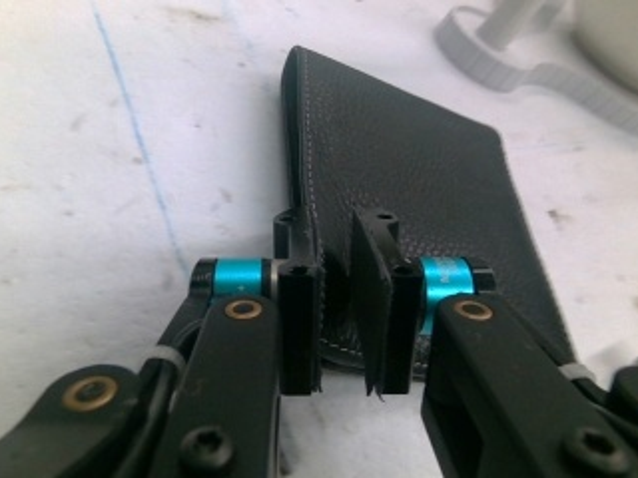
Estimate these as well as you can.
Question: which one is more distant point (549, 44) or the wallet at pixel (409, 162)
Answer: Point (549, 44)

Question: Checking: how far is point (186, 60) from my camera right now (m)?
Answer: Around 0.156 m

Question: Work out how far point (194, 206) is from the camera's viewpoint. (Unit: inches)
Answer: Around 4.9 in

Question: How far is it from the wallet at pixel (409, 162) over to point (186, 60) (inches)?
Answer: Around 3.5 in

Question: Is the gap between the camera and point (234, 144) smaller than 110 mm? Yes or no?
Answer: No

